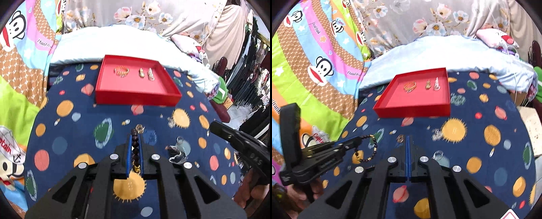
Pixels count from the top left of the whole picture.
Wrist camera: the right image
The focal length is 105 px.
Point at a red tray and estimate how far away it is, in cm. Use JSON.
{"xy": [413, 110], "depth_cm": 29.6}
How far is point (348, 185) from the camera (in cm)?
5.0
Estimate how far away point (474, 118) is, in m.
0.246
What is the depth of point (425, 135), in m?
0.267
